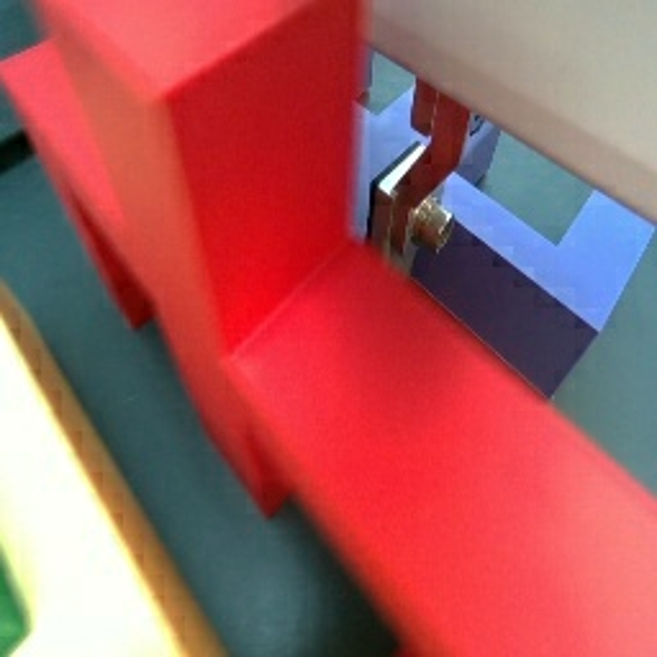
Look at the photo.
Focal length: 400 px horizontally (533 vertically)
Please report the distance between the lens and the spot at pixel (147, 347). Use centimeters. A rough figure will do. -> 14 cm.
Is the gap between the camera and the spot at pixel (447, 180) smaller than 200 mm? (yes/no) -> Yes.
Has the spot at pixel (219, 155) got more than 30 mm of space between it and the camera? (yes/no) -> Yes.
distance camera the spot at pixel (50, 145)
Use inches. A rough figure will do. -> 4 in.
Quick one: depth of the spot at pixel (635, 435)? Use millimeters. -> 132 mm.
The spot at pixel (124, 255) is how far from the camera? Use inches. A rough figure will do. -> 3 in.
